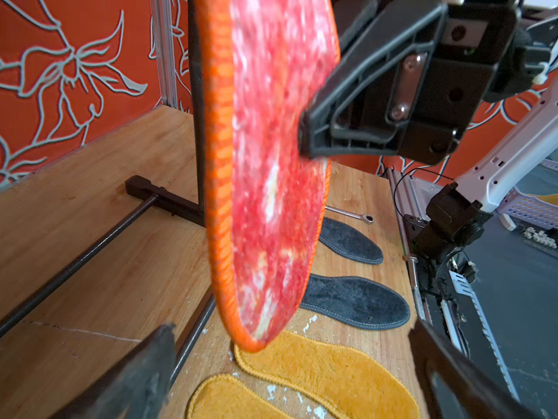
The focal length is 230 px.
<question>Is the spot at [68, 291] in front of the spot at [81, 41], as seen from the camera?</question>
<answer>Yep</answer>
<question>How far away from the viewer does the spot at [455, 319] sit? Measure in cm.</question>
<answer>The spot at [455, 319] sits 40.1 cm from the camera.</answer>
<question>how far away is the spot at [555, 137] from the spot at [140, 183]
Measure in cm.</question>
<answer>Between the spot at [140, 183] and the spot at [555, 137], the distance is 64.8 cm.</answer>
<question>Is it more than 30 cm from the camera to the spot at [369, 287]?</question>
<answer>Yep</answer>
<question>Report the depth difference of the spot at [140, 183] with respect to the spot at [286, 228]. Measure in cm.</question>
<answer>Depth-wise, the spot at [140, 183] exceeds the spot at [286, 228] by 34.0 cm.</answer>
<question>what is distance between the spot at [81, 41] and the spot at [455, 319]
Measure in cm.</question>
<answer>In the real scene, the spot at [81, 41] and the spot at [455, 319] are separated by 82.0 cm, point to point.</answer>
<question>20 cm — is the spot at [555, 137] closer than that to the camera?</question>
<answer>Nope</answer>
